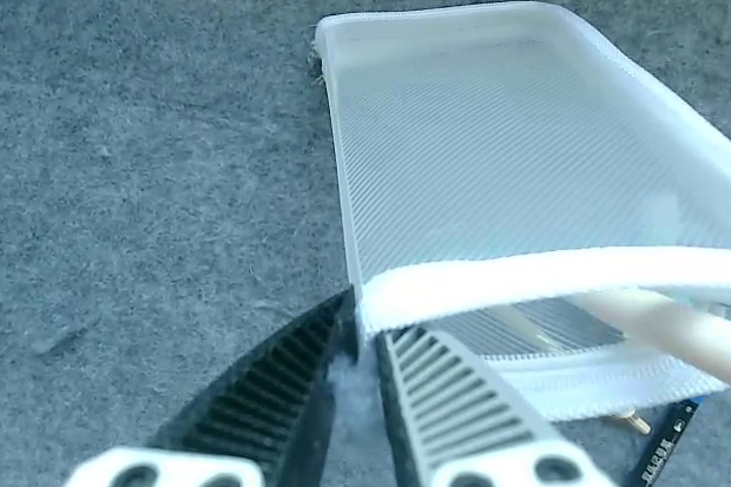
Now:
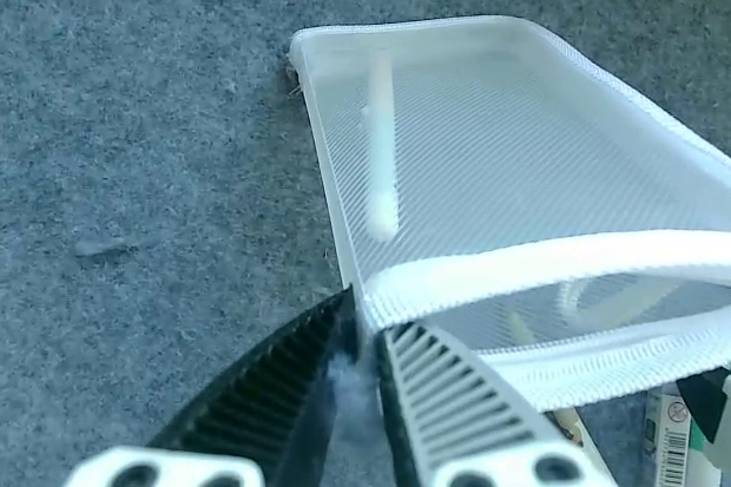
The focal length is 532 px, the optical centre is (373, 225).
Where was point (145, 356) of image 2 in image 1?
[132, 419]
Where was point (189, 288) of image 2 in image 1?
[144, 346]
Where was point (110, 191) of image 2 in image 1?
[41, 288]
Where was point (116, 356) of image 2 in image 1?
[108, 428]
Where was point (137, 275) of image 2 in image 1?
[95, 352]
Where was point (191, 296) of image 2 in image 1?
[149, 353]
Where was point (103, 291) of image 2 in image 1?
[73, 378]
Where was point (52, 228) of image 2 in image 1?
[7, 339]
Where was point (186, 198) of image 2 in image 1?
[108, 268]
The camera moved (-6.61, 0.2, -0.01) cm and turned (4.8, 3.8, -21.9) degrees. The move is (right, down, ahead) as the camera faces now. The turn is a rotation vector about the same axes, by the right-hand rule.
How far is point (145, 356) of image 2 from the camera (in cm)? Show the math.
In image 1: (132, 419)
Lens distortion: small
With the camera's turn undone = (132, 419) rotated by (-4.8, -3.8, 21.9) degrees = (13, 359)
Disparity in x = 13 − 145 = -132 px
Pixels from centre = 13 − 373 = -360 px
Depth = (focal length × move right − pixels from centre × move ahead) ÷ disparity = (532 × (-6.61) − (-360) × (-0.01)) ÷ (-132) = (-3516.52 − 3.6) ÷ (-132) = -3520.12 ÷ (-132) = 26.7 cm
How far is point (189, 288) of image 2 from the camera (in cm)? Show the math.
In image 1: (144, 346)
Lens distortion: small
With the camera's turn undone = (144, 346) rotated by (-4.8, -3.8, 21.9) degrees = (58, 291)
Disparity in x = 58 − 189 = -131 px
Pixels from centre = 58 − 373 = -315 px
Depth = (focal length × move right − pixels from centre × move ahead) ÷ disparity = (532 × (-6.61) − (-315) × (-0.01)) ÷ (-131) = (-3516.52 − 3.15) ÷ (-131) = -3519.67 ÷ (-131) = 26.9 cm
